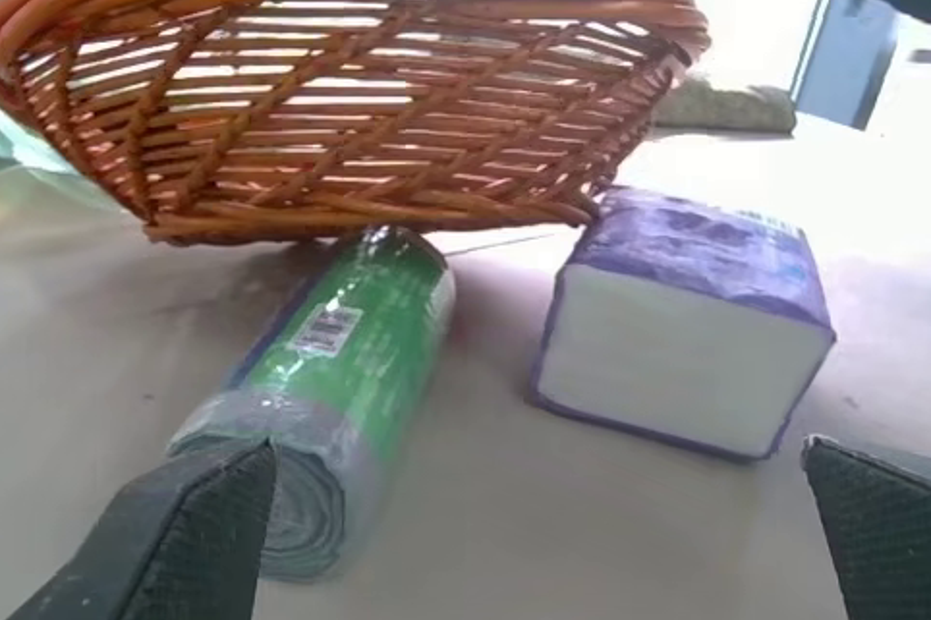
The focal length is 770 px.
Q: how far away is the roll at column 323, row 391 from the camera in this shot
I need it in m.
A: Depth: 0.18 m.
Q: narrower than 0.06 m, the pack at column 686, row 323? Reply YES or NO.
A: NO
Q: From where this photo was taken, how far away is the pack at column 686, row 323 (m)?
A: Around 0.24 m.
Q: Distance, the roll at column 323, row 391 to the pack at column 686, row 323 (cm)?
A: approx 12 cm
